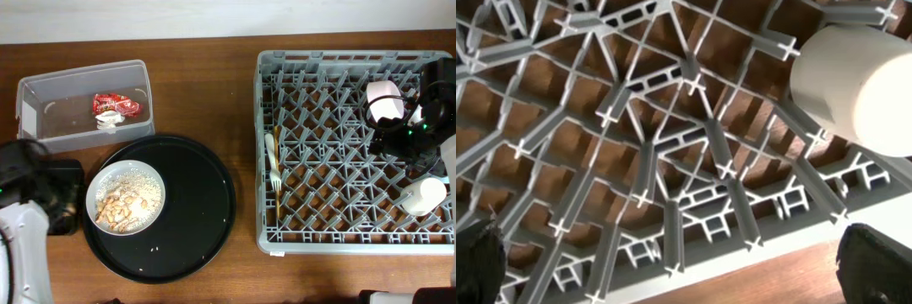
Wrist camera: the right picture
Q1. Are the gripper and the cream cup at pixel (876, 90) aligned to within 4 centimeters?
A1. No

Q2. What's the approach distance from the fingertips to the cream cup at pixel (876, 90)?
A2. About 10.7 centimeters

